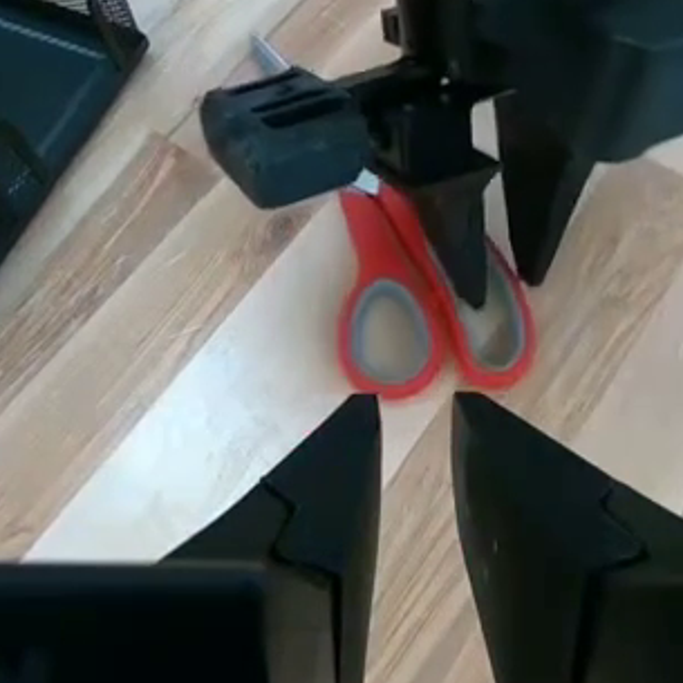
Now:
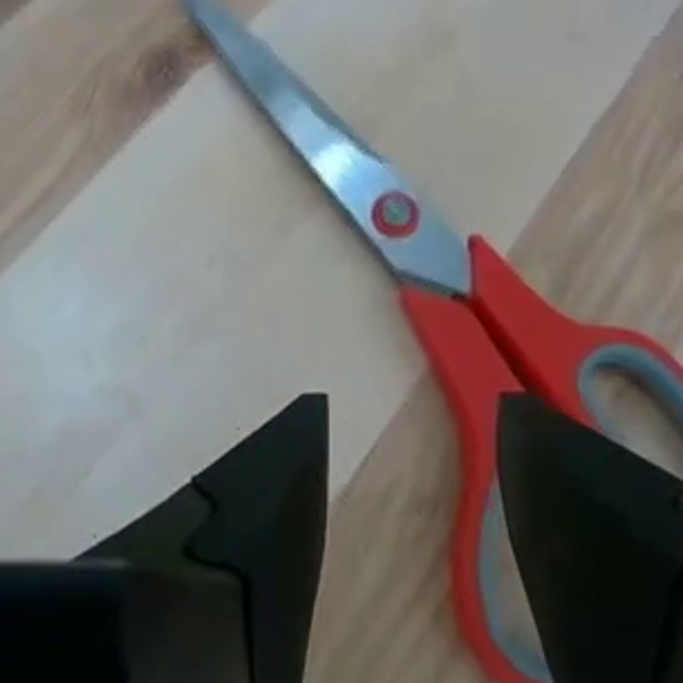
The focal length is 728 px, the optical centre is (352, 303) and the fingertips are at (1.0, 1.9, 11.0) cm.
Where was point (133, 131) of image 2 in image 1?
[267, 266]
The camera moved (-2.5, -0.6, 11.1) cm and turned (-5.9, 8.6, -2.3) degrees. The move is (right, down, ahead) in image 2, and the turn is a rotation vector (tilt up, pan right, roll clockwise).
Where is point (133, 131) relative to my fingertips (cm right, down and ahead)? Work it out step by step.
Same point in image 1: (267, 266)
Lens distortion: small
Without the rotation = (267, 266) rotated by (5.9, -8.6, 2.3) degrees = (155, 182)
Disparity in y = 182 - 131 = 51 px
Pixels from centre = 182 - 303 = -121 px
Depth = (focal length * move down - pixels from centre * move ahead) / disparity = (728 * (-0.6) - (-121) * 11.1) / 51 = (-436.8 - (-1343.1)) / 51 = 906.3 / 51 = 17.8 cm
Right of the camera = (x - centre x) * depth / focal length = (133 - 352) * 17.8 / 728 = -5.4 cm
Down from the camera = (y - centre y) * depth / focal length = (131 - 303) * 17.8 / 728 = -4.2 cm
Offset = (right, down, depth) - fingertips = (-5.4, -4.2, 17.8) - (1.0, 1.9, 11.0) = (-6.4, -6.1, 6.8) cm
Between the fingers? no
